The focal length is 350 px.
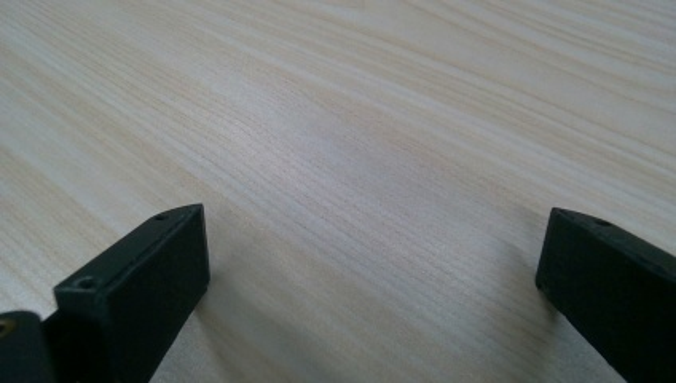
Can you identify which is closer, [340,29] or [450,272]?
[450,272]

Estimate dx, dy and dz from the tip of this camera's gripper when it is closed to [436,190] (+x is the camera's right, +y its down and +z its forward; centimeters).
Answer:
(2.4, -0.7, 0.1)

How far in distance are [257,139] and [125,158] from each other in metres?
0.045

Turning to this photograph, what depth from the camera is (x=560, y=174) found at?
116 mm

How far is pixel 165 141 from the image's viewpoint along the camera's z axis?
0.122m

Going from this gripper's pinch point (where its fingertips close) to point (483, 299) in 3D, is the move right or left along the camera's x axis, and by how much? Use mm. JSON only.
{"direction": "right", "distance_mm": 33}

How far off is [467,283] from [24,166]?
14.9 cm

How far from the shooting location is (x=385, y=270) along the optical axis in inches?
4.03

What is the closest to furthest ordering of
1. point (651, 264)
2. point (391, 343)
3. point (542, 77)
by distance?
1. point (651, 264)
2. point (391, 343)
3. point (542, 77)

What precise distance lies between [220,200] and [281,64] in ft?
0.200

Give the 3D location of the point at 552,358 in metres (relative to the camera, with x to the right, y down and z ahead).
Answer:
(0.058, 0.045, 0.092)

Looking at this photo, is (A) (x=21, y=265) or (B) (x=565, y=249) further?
(A) (x=21, y=265)

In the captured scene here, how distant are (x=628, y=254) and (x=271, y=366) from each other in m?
0.084

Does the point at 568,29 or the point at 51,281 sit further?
the point at 568,29

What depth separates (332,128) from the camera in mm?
124

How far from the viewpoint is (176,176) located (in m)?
0.116

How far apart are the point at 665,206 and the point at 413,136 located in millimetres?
83

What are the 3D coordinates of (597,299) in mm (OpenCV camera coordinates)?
(54, 22, 71)

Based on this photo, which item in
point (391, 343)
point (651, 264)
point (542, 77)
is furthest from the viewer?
point (542, 77)

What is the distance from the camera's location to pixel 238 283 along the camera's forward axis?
101 mm

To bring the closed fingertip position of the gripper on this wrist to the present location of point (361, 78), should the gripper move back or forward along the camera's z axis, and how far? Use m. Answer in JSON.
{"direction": "forward", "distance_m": 0.022}

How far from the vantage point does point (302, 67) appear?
0.137 metres

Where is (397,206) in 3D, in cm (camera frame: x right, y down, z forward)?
(1.9, 0.5, 11.1)

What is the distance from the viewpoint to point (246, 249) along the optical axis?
10.5cm

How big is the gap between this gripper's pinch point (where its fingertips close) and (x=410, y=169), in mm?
21

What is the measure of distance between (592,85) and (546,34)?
3.0 cm

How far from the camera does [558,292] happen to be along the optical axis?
0.270 ft
